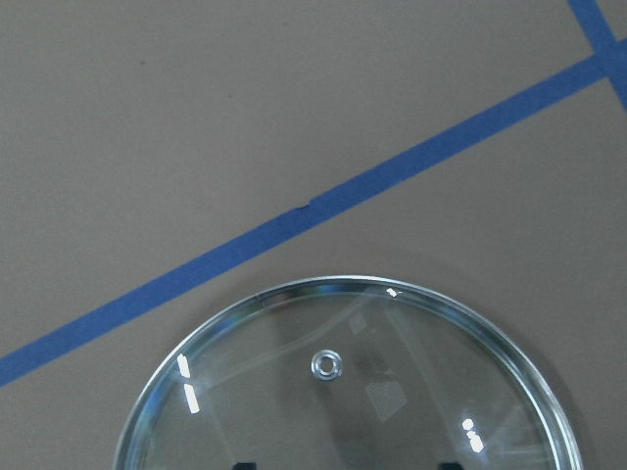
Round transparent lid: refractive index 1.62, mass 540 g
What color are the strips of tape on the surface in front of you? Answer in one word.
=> Blue
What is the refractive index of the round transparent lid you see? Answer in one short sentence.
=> The lid's refractive index is 1.62.
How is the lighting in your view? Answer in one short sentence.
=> The scene is rather dim, with a few bright reflections on the glass.
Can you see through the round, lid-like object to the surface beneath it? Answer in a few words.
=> Yes, it is see-through.
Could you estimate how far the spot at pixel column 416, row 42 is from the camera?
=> 7.1 in
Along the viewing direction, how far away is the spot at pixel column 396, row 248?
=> 7.1 in
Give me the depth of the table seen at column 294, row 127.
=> 7.1 in
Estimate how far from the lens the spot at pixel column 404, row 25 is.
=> 7.1 in
